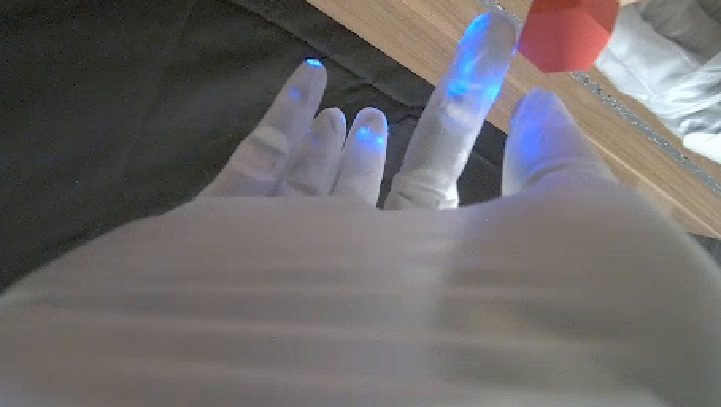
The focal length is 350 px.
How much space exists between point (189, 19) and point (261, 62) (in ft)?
0.352

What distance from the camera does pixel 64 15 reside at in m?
0.446

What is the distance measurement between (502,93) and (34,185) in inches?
26.00

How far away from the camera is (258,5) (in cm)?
50.3

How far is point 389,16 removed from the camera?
1.483 ft

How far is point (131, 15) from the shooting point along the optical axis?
1.524 ft

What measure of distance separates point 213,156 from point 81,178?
0.170 meters

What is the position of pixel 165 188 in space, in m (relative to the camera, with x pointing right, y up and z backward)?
(-0.282, 0.021, -0.510)

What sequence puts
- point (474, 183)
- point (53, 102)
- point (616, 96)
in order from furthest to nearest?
point (474, 183)
point (53, 102)
point (616, 96)

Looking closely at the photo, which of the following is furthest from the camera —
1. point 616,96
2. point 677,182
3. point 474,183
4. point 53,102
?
point 474,183

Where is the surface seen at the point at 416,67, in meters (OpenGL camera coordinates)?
(0.093, 0.207, -0.569)

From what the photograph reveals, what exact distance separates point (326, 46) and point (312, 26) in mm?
35

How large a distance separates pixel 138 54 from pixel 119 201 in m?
0.190

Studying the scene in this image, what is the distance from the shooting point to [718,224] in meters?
0.639

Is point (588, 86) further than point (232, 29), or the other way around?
point (232, 29)

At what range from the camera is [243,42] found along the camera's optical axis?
0.506m

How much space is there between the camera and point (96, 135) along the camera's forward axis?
0.474 meters

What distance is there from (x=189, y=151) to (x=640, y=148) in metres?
0.640

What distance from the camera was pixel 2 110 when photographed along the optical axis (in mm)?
442

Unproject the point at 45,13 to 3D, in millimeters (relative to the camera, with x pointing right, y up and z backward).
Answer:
(-405, 226, -440)

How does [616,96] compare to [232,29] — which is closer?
[616,96]

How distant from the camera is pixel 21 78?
1.455ft
